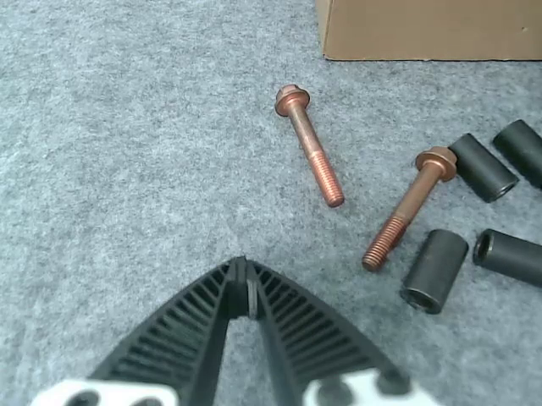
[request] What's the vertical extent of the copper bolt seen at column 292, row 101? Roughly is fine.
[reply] 0.02 m
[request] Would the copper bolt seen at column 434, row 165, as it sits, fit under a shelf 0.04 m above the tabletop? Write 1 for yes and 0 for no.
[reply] 1
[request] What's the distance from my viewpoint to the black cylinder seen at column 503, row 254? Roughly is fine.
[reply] 0.17 m
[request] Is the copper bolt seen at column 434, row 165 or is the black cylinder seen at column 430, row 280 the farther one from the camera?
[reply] The copper bolt
